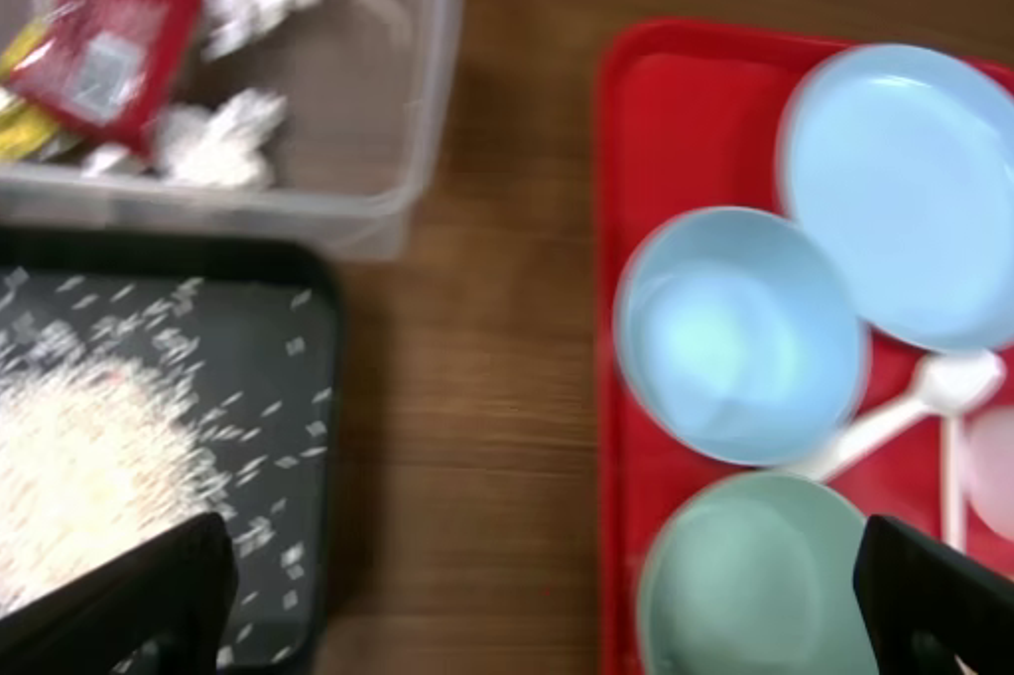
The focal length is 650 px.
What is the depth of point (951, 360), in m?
0.35
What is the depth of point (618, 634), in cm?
29.7
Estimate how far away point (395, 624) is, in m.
0.28
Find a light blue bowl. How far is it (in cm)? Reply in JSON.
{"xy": [741, 334], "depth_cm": 33.4}
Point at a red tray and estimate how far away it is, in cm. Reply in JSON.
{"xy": [701, 78], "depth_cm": 36.9}
